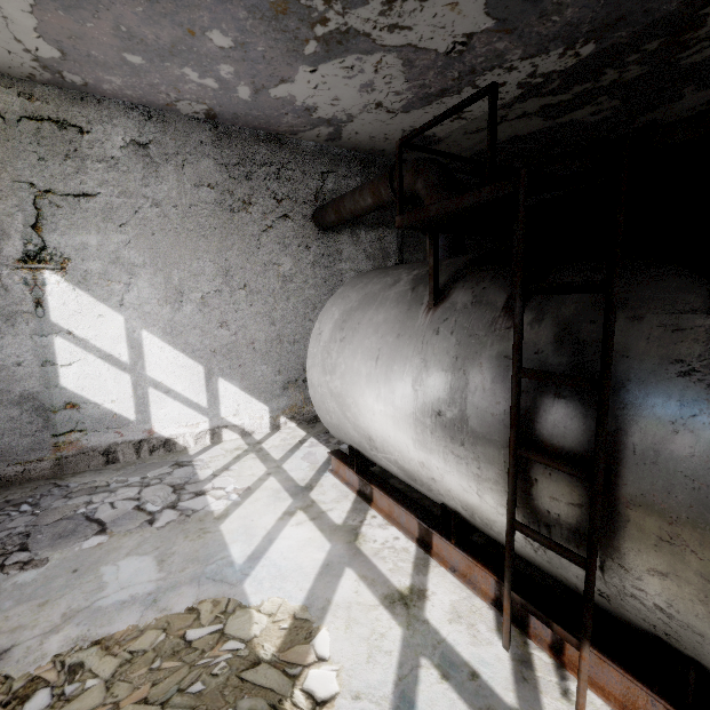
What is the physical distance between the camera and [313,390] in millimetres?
6204

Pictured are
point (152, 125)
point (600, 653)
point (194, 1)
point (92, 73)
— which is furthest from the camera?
point (152, 125)

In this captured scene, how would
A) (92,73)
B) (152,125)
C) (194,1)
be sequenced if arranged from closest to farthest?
(194,1) → (92,73) → (152,125)

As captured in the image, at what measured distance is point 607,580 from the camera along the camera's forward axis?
255 centimetres

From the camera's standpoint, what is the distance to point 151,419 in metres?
7.64

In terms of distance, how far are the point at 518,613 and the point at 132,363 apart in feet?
24.7

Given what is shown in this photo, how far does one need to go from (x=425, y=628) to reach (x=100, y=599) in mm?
3474

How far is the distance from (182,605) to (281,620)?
3.68 feet

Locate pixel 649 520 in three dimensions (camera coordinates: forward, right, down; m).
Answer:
(2.16, 1.75, 0.98)

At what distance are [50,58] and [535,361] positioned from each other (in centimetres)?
809

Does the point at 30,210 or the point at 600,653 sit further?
the point at 30,210

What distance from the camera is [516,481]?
285 cm

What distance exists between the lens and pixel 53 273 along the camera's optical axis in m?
6.57

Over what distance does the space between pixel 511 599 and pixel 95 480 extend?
706 cm

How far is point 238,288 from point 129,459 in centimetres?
420

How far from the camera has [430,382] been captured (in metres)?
3.72

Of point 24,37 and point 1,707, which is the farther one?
point 24,37

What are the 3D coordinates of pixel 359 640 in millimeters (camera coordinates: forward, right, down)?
(3410, 43, 2661)

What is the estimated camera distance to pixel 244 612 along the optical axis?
12.3 ft

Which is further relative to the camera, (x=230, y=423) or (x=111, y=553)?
(x=230, y=423)

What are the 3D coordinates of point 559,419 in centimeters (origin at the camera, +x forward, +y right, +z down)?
(260, 146, 46)

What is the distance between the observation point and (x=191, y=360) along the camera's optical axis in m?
7.92

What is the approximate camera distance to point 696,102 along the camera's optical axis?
7.34 m
